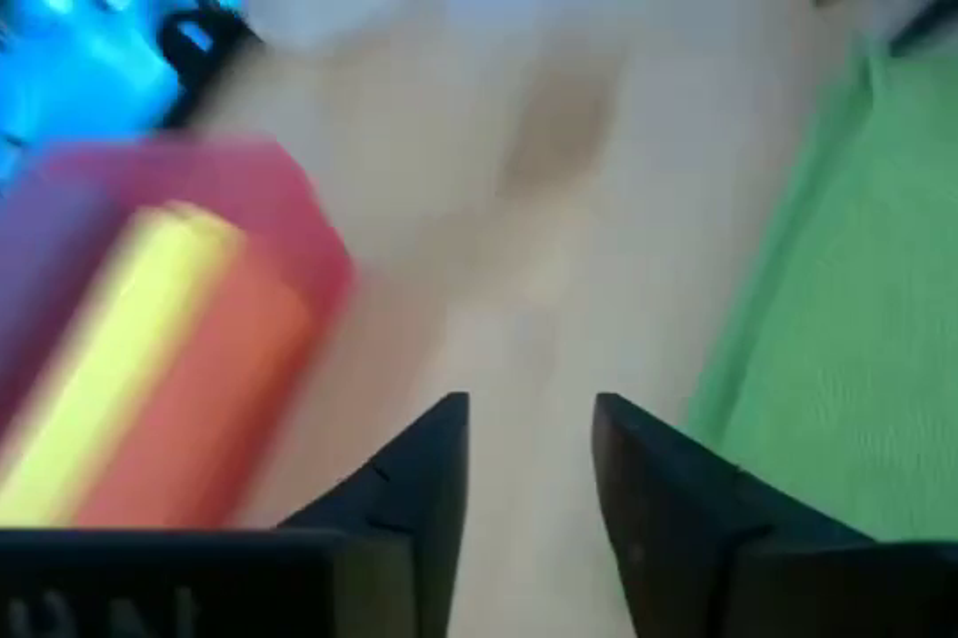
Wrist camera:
how far do the fingers have to go forward to get to the green towel at (868,401)
A. 0.021 m
B. 0.031 m
C. 0.047 m
Answer: C.
In order to align with the yellow towel at (146,300), should the arm translate left or right?
A. left
B. right
Answer: A.
Is the green towel at (868,401) right of the gripper or left of it?
A. right
B. left
Answer: A.
